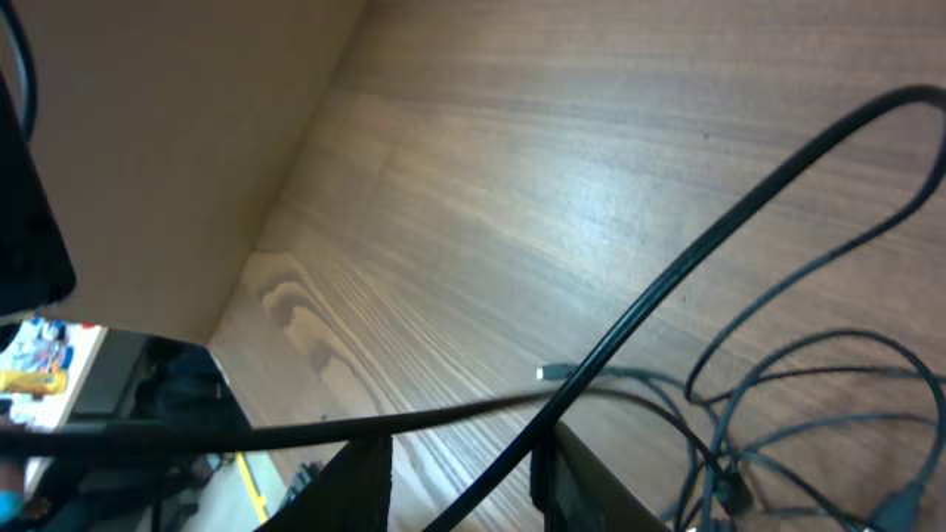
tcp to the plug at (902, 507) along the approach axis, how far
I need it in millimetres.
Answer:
117 millimeters
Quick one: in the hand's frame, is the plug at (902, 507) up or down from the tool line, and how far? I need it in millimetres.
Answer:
down 164 millimeters
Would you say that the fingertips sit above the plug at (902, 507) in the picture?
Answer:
yes
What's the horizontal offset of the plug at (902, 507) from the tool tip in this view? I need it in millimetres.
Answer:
right 242 millimeters
